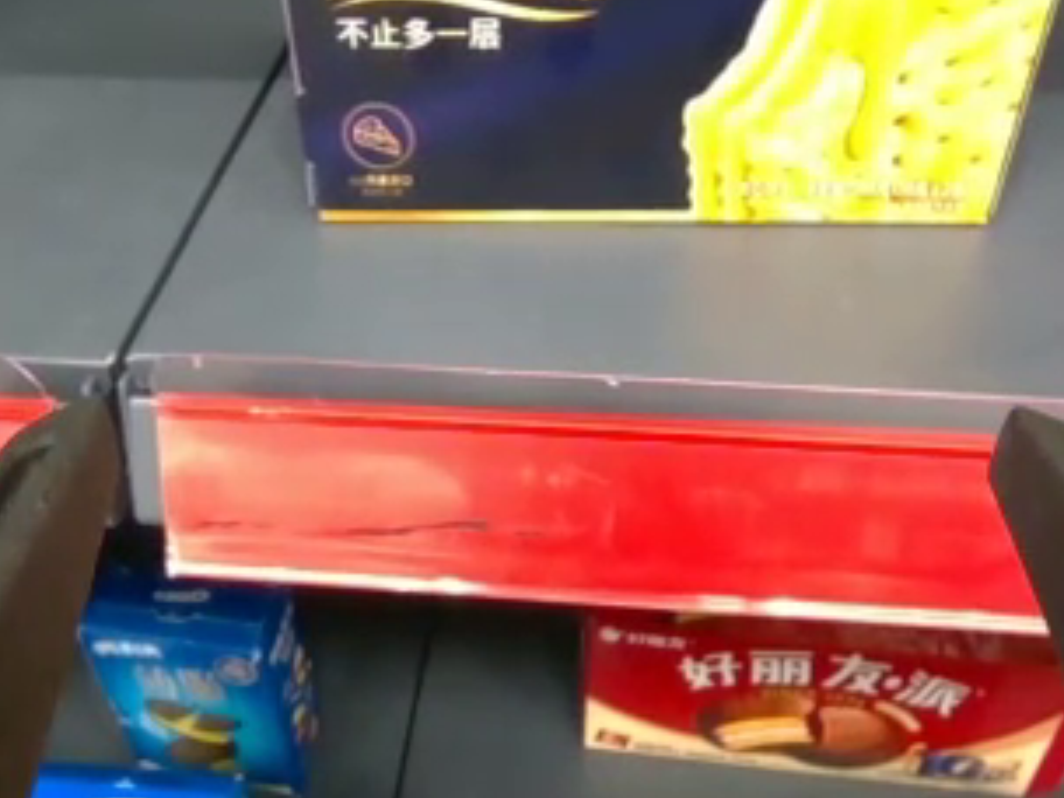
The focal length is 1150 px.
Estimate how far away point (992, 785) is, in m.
0.633
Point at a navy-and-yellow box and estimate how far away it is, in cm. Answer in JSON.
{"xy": [631, 33], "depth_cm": 27.7}
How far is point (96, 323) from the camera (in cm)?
26.9
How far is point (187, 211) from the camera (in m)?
0.301
